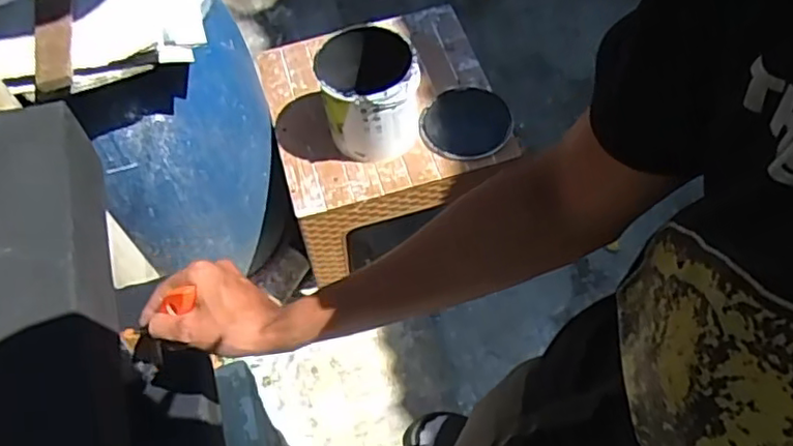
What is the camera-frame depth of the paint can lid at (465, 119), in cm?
130.4
